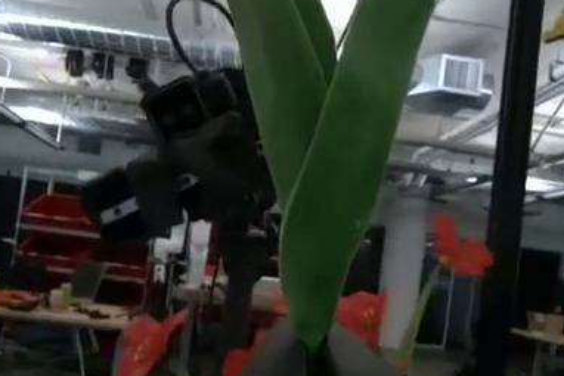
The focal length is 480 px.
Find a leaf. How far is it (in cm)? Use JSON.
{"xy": [329, 205], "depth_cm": 8.8}
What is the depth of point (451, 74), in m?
3.888
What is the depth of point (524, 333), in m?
5.120
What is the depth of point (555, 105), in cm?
413.6
